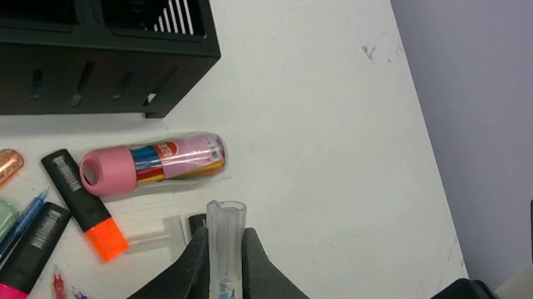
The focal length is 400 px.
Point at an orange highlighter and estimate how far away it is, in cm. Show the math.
Pixel: (88, 219)
Endpoints: (53, 152), (117, 255)
Span in pixels = √((117 - 53)² + (255 - 152)²) = 121 px
Physical span ≈ 10.4 cm
Depth = focal length · physical span / span in pixels = 400 · 10.4 / 121 = 34.4 cm
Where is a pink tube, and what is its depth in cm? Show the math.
Pixel: (154, 166)
Endpoints: (81, 176), (226, 153)
Span in pixels = √((226 - 81)² + (176 - 153)²) = 147 px
Physical span ≈ 13.4 cm
Depth = focal length · physical span / span in pixels = 400 · 13.4 / 147 = 36.5 cm
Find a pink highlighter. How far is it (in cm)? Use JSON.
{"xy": [21, 266], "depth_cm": 30.4}
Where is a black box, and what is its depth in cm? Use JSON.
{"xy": [67, 59], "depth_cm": 25.6}
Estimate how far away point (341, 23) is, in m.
0.60
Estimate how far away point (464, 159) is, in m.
0.65
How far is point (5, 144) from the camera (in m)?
0.33
